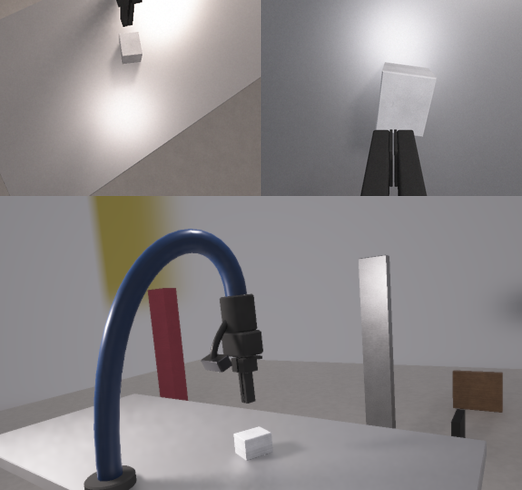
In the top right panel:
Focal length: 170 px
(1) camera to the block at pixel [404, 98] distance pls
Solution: Roughly 0.164 m.
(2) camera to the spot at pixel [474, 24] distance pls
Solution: Roughly 0.179 m.
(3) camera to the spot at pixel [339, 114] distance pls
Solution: Roughly 0.222 m.
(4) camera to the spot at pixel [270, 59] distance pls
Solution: Roughly 0.198 m.
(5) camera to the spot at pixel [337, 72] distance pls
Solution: Roughly 0.201 m.
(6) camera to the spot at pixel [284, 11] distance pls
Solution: Roughly 0.179 m.
